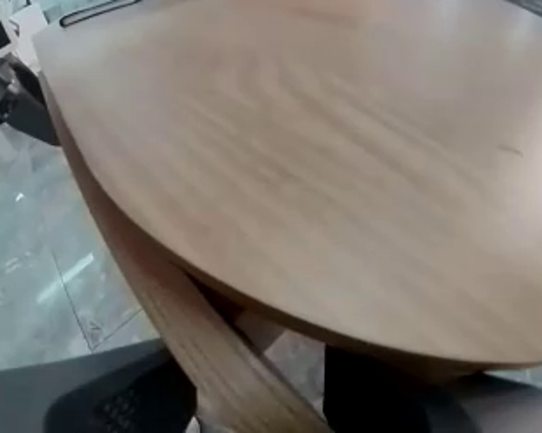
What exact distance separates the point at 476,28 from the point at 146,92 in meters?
0.215

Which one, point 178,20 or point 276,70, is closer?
point 276,70

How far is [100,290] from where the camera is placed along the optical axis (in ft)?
1.719

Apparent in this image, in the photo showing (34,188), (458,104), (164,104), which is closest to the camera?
(458,104)

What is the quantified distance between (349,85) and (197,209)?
69mm

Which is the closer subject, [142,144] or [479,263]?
[479,263]

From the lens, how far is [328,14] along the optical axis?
12.5cm

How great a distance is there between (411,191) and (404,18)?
0.128 metres

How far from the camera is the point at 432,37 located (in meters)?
0.109

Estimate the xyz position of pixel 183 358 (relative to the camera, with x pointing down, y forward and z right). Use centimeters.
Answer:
(3.9, 6.5, -2.3)

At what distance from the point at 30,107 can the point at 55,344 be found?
52.8 centimetres

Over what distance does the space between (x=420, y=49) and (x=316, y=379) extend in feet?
1.509

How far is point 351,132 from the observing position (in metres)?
0.072

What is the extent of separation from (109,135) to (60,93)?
3.47 inches

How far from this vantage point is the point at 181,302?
0.230 ft

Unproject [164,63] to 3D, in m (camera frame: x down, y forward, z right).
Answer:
(-0.082, 0.123, -0.057)

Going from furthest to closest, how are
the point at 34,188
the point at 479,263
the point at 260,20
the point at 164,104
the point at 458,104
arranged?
the point at 34,188 → the point at 260,20 → the point at 164,104 → the point at 458,104 → the point at 479,263

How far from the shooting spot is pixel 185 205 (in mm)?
60

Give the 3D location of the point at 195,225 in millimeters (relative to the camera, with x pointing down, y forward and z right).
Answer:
(2, 62, -18)

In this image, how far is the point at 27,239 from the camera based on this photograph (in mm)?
618

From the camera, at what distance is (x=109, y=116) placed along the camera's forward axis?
0.102 meters

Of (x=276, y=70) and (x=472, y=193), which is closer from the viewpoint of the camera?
(x=472, y=193)

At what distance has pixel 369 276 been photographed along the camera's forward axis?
4.7 cm
